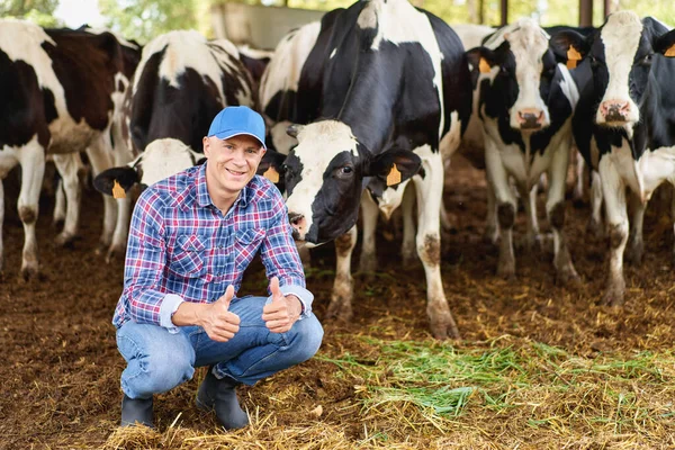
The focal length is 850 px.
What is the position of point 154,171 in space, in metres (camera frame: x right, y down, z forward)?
(-1.24, -0.36, 5.73)

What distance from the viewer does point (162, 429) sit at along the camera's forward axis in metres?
3.81

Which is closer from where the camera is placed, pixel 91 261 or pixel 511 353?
pixel 511 353

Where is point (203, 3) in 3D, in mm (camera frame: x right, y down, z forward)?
(-2983, -4905, 18828)

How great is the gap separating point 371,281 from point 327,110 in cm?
184

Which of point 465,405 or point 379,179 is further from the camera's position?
point 379,179

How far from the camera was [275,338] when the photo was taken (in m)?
3.65

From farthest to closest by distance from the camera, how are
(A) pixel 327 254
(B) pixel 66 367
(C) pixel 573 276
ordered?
1. (A) pixel 327 254
2. (C) pixel 573 276
3. (B) pixel 66 367

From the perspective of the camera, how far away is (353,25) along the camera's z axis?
602 centimetres

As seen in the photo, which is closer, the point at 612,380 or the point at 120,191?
the point at 612,380

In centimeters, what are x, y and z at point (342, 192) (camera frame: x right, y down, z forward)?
(3, -19, 493)

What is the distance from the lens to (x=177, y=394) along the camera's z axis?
4227 mm

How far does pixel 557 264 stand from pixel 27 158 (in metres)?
4.53

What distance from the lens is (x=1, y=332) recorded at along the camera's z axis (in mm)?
5469

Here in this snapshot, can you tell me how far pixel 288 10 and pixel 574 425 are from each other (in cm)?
1134

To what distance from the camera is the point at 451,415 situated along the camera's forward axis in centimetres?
403

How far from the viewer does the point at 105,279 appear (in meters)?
7.18

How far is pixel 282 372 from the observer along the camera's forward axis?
4543 mm

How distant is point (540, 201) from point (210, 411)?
23.7ft

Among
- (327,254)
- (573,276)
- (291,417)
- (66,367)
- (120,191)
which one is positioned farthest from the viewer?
(327,254)

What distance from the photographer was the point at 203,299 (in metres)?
3.72

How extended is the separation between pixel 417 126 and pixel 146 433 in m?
3.08

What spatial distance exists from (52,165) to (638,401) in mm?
9167
